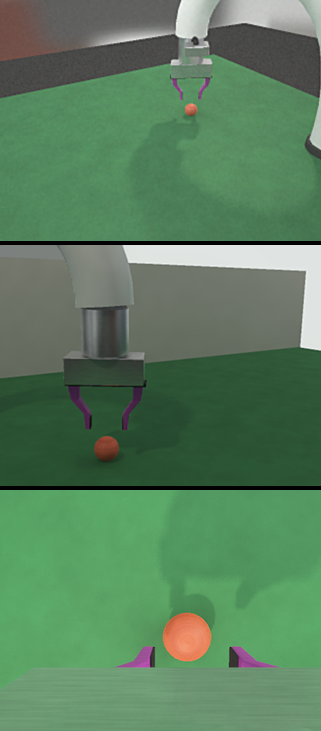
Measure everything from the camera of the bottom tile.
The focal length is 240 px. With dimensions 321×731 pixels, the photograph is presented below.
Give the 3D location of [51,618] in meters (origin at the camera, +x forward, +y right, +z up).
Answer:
(0.204, -0.092, -0.007)

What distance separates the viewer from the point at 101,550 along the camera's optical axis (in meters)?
0.194

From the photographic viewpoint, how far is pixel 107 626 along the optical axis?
201 millimetres

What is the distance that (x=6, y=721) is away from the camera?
4.7 cm

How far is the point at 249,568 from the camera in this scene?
18.6cm

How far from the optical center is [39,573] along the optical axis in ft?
0.658

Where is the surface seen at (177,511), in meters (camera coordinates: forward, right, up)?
(0.186, 0.014, 0.080)

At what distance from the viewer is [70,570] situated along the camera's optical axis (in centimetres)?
19.8

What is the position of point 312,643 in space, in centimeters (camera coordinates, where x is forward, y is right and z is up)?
(18.9, 12.6, -2.7)

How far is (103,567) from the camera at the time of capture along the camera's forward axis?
0.642ft

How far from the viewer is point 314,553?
0.180 meters

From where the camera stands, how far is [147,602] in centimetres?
19.6
